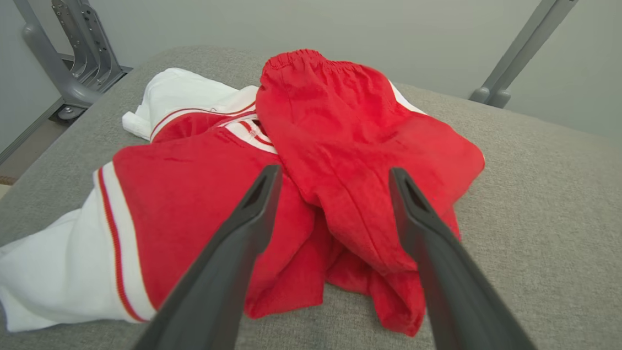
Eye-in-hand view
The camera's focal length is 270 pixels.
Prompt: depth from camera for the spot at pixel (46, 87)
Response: It's 539 mm away.

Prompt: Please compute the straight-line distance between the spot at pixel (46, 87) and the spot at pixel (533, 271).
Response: Around 833 mm.

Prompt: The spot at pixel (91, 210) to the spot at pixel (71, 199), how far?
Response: Somewhere around 105 mm.

